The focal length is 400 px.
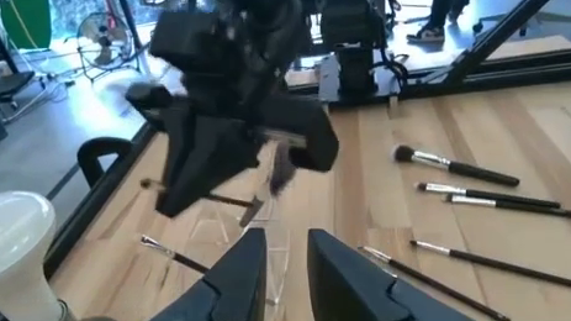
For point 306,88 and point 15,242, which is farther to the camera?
point 306,88

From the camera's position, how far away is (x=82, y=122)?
3.047 m

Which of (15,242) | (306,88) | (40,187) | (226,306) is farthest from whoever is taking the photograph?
(40,187)

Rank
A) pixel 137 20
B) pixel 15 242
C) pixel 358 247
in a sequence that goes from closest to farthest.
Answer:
pixel 15 242, pixel 358 247, pixel 137 20

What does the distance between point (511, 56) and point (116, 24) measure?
393.2 centimetres

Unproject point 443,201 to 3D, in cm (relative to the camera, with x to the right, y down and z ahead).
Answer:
(16.7, 4.5, 43.9)

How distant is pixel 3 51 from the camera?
11.817 ft

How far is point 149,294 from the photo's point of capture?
391 millimetres

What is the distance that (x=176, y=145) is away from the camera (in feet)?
0.911

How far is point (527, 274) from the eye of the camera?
0.345 metres

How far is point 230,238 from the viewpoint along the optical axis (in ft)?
1.453

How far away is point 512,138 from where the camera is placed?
514mm

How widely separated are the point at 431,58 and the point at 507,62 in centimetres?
11.4

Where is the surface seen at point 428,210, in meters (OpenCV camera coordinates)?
(0.149, 0.053, 0.432)

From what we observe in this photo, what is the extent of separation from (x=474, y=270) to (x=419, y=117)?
11.20 inches

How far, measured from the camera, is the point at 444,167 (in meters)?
0.487

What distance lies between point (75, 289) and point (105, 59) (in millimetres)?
3948

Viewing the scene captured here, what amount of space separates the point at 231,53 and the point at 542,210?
0.337m

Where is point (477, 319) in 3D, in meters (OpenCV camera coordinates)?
(0.150, 0.124, 0.318)

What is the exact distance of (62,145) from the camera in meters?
2.750

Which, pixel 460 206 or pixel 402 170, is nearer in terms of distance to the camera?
pixel 460 206

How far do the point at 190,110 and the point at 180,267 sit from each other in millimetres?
208

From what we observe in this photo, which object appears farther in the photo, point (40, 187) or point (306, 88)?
point (40, 187)
